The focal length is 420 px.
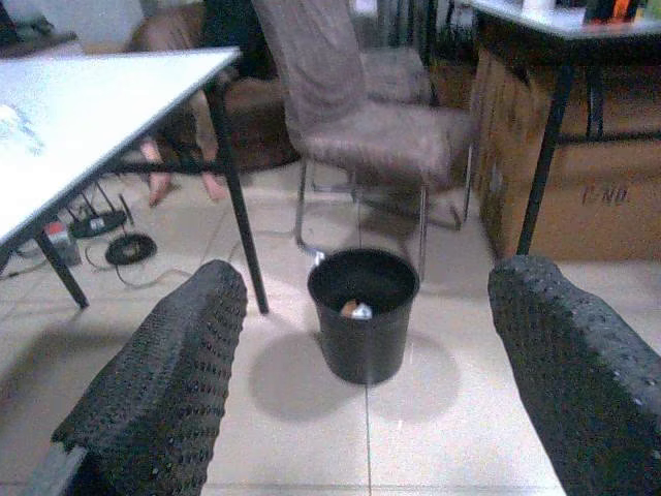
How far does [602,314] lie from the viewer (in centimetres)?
6.9

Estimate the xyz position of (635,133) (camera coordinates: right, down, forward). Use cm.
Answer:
(65.1, -24.9, 89.3)

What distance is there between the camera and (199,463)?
0.240 ft

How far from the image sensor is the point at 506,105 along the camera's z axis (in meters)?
1.23

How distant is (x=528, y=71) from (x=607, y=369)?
3.919 feet

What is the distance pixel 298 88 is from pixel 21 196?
855 millimetres

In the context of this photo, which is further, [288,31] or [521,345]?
[288,31]

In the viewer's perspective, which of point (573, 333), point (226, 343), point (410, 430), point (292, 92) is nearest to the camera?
point (573, 333)

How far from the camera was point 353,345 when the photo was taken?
89.3 cm

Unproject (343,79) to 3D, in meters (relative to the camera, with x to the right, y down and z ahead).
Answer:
(0.034, -0.509, 1.252)

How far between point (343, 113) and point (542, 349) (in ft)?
4.11

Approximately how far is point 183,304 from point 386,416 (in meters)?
0.93

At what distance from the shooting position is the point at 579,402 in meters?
0.07

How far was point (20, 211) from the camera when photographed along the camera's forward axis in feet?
1.19

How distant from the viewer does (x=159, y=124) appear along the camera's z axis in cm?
55.2

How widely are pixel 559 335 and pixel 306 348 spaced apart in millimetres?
1041

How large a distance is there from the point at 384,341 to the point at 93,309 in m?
0.88

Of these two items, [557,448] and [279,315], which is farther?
[279,315]

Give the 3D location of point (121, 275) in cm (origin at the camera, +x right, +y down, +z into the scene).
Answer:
(-67.6, 8.2, 135.2)

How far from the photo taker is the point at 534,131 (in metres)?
1.04

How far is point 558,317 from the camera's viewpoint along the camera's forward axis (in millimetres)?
73

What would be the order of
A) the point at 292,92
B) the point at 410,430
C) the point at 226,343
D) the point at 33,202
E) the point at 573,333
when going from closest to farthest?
the point at 573,333 < the point at 226,343 < the point at 33,202 < the point at 410,430 < the point at 292,92

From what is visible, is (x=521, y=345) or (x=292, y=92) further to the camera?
(x=292, y=92)
